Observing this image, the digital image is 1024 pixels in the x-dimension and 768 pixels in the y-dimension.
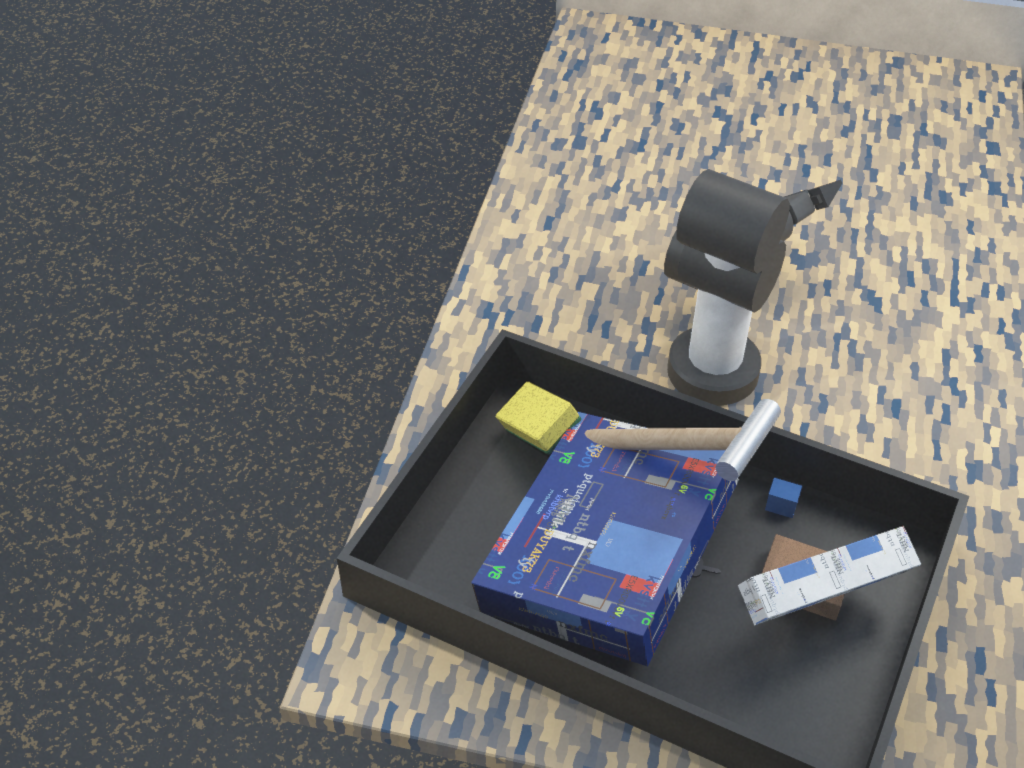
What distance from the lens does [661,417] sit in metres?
1.61

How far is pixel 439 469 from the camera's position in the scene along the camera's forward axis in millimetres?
1588

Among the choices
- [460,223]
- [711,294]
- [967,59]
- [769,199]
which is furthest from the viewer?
[460,223]

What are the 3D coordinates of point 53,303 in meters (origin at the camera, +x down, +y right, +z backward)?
(-0.190, -1.080, -3.033)

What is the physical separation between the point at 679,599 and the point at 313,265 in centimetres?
191.3

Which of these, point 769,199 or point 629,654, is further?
point 769,199

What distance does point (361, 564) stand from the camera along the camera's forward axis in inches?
55.29

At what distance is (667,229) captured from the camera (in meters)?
1.90

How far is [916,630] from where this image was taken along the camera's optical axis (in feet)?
4.43

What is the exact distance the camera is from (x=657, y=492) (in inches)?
57.64

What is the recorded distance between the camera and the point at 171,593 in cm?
248.5

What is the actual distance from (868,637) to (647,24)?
126.5 cm

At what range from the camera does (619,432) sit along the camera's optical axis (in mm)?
1517

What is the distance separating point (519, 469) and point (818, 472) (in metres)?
0.36

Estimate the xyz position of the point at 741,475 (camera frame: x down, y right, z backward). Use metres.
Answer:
(0.113, 0.282, -1.583)

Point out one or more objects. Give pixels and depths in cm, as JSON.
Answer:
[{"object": "box", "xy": [605, 543], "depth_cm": 142.1}, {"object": "block", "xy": [783, 497], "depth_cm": 152.1}]

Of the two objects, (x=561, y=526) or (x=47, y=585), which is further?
(x=47, y=585)

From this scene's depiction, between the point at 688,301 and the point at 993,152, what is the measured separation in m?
0.62
